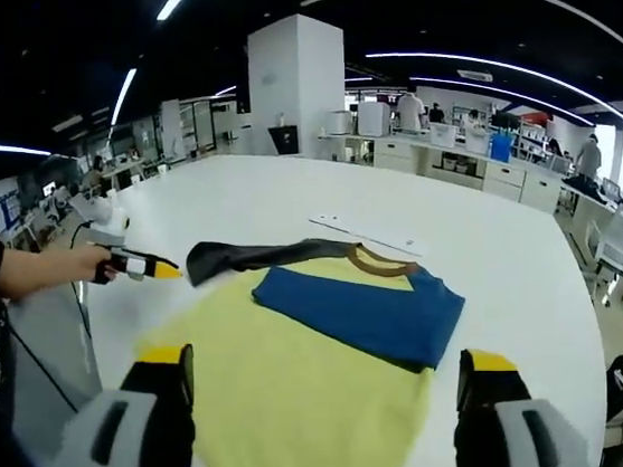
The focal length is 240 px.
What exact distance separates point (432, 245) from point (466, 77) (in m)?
6.770

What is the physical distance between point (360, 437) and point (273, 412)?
0.313 ft

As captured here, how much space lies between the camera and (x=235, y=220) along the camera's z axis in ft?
2.089

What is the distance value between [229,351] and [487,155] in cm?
248.6

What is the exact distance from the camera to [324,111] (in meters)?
2.913

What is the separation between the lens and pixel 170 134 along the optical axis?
198.09 inches

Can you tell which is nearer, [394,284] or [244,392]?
[244,392]

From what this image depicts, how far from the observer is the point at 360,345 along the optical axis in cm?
26.7

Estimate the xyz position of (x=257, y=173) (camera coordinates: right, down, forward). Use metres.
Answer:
(-0.266, -0.296, 1.117)

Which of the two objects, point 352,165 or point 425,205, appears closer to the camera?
point 425,205

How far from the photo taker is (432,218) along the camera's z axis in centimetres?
57.8

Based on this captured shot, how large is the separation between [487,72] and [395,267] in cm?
658.5

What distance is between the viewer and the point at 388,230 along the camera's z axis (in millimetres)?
531

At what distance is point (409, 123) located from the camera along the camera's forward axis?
12.634ft

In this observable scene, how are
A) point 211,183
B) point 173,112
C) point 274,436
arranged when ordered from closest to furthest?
1. point 274,436
2. point 211,183
3. point 173,112

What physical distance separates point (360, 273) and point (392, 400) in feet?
0.757

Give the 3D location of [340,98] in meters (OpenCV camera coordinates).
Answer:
(0.411, -2.007, 3.065)

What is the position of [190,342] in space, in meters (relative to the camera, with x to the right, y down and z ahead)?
(-0.176, 0.155, 0.280)

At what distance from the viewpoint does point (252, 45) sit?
2.562m

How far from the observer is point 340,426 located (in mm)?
178

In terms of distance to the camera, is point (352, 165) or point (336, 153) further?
point (336, 153)

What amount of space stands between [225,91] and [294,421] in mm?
7333

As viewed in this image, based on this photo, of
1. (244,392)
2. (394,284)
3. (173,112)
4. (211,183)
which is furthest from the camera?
(173,112)
